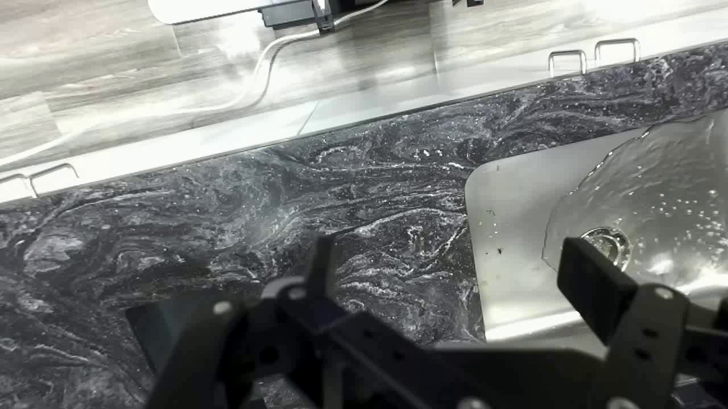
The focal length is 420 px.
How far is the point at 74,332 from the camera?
60.3cm

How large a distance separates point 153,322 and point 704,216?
37.15 inches

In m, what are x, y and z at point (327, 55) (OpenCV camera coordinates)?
(-0.059, -0.224, 0.623)

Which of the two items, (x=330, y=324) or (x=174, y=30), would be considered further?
(x=174, y=30)

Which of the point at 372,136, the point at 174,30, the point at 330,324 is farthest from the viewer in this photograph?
the point at 174,30

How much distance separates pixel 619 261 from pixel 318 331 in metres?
0.850

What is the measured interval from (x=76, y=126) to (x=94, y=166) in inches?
5.69

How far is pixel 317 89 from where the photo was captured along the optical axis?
637 mm

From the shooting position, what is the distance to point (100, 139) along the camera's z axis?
648 mm

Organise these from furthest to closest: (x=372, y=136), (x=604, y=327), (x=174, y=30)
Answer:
(x=174, y=30) > (x=372, y=136) > (x=604, y=327)

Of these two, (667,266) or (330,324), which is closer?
(330,324)

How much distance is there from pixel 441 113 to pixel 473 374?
48.0 cm

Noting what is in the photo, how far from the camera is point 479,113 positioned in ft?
1.770

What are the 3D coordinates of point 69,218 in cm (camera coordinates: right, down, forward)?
(-39.0, 1.7, 54.8)

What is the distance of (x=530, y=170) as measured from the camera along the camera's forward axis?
2.301 feet

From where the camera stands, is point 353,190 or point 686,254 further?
point 686,254

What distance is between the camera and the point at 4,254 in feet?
1.831

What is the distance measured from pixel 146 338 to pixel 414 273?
404 millimetres

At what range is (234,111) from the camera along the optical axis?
63.7 centimetres

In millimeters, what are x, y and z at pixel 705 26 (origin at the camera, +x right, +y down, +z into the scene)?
(446, -235, 551)

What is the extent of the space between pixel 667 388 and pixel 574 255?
78 mm

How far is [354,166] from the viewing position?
0.548m

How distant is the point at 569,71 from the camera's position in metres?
0.543
